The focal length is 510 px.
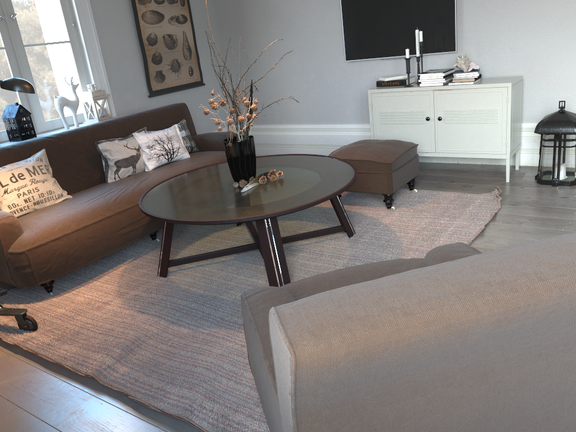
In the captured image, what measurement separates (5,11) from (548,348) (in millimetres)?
4259

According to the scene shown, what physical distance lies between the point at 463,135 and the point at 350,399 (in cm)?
342

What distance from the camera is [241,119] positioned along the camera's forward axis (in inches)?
112

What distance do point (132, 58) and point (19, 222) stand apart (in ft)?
7.49

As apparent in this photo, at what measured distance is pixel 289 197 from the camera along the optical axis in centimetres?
269

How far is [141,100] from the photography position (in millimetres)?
4919

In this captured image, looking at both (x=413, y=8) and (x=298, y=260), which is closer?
(x=298, y=260)

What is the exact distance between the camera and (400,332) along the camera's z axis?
3.09 feet

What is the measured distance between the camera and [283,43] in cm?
525

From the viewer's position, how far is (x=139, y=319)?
2591 mm

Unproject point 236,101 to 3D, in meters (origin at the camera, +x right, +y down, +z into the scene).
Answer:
(-0.30, -0.67, 2.96)

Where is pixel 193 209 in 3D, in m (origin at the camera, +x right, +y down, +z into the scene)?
(-0.50, -0.03, 2.70)

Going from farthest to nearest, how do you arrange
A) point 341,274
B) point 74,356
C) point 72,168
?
point 72,168 → point 74,356 → point 341,274

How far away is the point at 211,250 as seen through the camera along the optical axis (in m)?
3.38

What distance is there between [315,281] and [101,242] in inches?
70.9

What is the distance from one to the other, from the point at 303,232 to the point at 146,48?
2.62 m

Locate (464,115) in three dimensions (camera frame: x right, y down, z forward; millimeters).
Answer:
(1371, -784, 3970)

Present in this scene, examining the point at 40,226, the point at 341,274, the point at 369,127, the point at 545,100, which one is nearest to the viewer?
the point at 341,274

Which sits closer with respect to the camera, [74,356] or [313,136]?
[74,356]

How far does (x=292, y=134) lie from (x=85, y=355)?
146 inches

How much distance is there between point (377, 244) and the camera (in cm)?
315

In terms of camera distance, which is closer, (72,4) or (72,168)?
(72,168)

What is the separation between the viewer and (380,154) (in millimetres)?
3576
